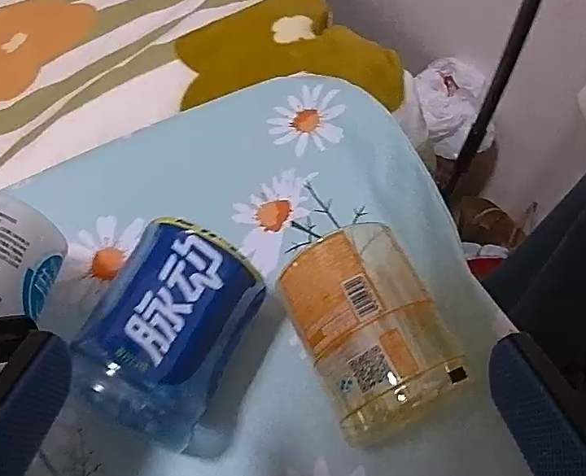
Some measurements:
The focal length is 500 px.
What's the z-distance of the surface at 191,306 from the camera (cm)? ~19.2 cm
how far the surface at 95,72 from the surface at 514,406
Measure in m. ~0.671 m
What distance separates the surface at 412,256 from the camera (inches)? ~9.0 in
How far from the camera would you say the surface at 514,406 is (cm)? ~10.1 cm
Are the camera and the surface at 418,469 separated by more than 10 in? No
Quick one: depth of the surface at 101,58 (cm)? ~64.2 cm
